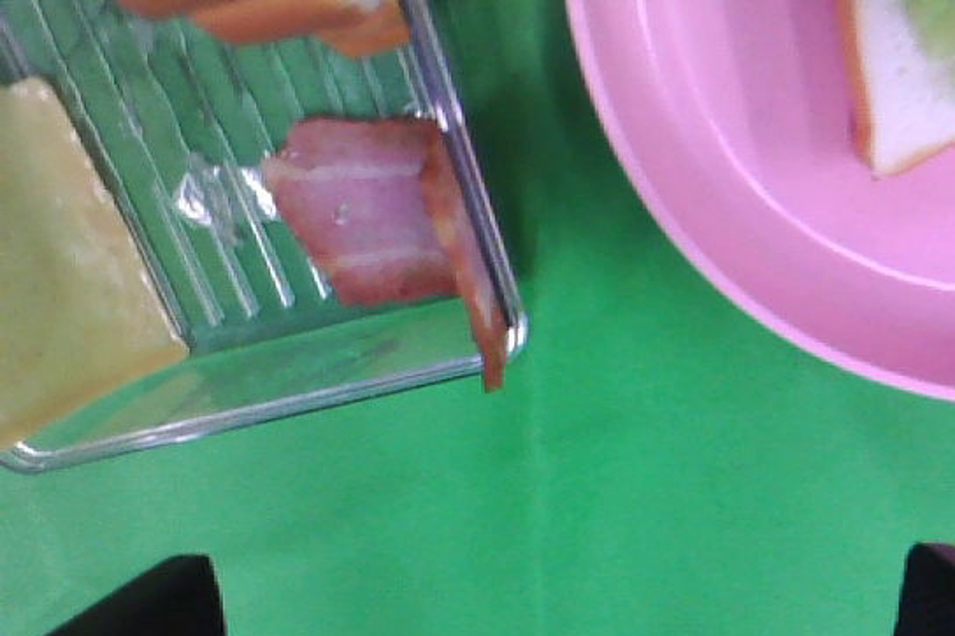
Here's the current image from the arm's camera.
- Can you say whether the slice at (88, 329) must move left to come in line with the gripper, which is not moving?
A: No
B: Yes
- A: No
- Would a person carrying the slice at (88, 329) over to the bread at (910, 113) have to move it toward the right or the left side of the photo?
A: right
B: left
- A: right
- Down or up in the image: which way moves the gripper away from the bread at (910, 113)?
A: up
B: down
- B: down
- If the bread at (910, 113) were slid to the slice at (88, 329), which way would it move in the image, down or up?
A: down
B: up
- A: down
